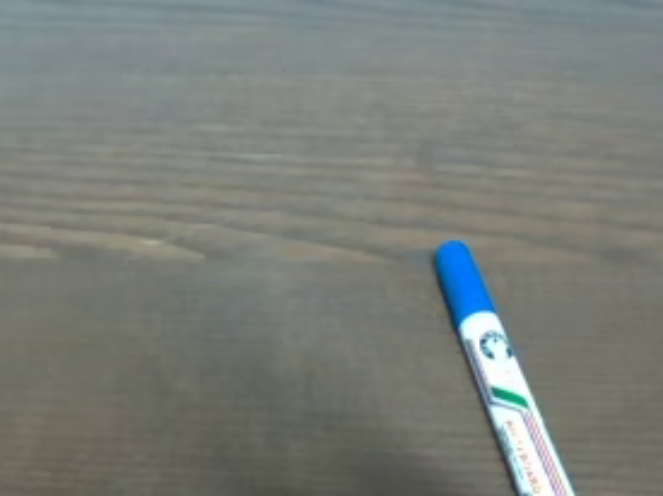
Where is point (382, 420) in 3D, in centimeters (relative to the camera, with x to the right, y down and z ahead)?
(1.7, 5.9, 26.9)

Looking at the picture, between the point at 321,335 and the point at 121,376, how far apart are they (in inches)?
2.97

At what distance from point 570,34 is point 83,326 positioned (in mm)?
321

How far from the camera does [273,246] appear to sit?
0.33 meters

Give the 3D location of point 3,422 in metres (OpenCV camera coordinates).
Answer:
(-0.114, 0.061, 0.264)

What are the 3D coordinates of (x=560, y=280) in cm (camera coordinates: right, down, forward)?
(9.1, 1.3, 31.9)

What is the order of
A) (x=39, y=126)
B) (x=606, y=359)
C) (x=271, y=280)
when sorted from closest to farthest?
(x=606, y=359)
(x=271, y=280)
(x=39, y=126)

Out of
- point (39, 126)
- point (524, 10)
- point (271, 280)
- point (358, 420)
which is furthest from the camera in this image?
point (524, 10)

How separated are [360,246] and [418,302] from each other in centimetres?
3.7

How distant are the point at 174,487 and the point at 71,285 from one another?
0.10 meters

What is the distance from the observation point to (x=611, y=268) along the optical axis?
0.33m

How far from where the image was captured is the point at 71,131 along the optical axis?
38.7cm

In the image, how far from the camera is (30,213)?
34.3 centimetres

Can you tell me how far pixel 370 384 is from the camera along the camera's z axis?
0.28 m

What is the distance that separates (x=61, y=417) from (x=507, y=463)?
0.500ft

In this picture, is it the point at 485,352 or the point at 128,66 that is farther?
the point at 128,66

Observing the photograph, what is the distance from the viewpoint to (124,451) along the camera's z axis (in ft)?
0.85

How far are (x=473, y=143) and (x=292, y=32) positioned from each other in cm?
13.8

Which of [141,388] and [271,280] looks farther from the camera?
[271,280]

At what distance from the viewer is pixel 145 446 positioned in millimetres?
260

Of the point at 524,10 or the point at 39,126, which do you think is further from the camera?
the point at 524,10

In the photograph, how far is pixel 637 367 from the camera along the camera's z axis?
28.8 centimetres

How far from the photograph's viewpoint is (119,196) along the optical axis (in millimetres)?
352
